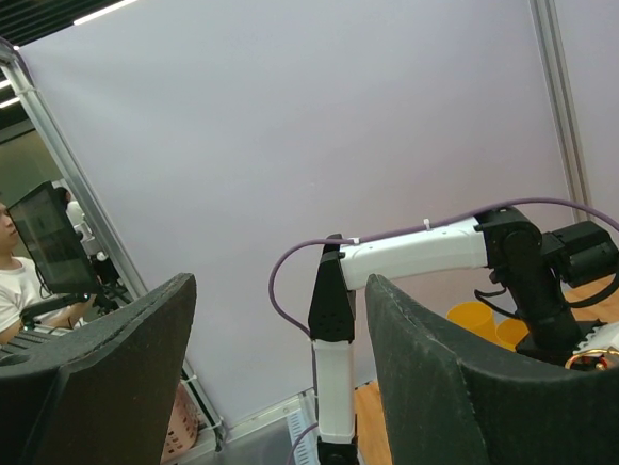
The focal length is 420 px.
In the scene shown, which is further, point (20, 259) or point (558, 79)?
point (20, 259)

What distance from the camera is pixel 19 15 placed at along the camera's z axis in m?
2.895

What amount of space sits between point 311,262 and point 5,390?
2.915 ft

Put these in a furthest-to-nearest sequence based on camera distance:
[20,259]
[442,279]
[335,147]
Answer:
[20,259] → [442,279] → [335,147]

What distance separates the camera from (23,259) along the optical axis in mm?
1513

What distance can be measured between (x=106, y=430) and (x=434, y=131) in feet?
3.037

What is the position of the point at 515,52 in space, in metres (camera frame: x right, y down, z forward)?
(0.445, -0.389, 0.900)

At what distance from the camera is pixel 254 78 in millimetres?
812

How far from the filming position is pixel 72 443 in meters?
0.068

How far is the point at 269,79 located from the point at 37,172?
4.699m

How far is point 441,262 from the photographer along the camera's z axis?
524mm

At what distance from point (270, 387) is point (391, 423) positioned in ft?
3.127

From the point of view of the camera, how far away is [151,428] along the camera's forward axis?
105 millimetres

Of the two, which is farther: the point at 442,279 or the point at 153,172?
the point at 442,279

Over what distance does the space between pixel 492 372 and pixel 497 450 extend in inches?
0.42

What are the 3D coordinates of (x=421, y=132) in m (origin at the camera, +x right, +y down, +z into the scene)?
(0.243, -0.217, 0.907)

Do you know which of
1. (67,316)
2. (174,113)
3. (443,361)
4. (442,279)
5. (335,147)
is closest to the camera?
(443,361)

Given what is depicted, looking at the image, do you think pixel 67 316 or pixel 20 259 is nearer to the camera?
pixel 67 316

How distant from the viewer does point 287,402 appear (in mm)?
1007

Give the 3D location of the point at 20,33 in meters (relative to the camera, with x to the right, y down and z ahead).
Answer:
(-2.244, -1.545, 3.115)

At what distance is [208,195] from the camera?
2.808 ft

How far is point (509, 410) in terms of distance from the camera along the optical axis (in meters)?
0.052

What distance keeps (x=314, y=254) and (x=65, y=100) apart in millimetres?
584
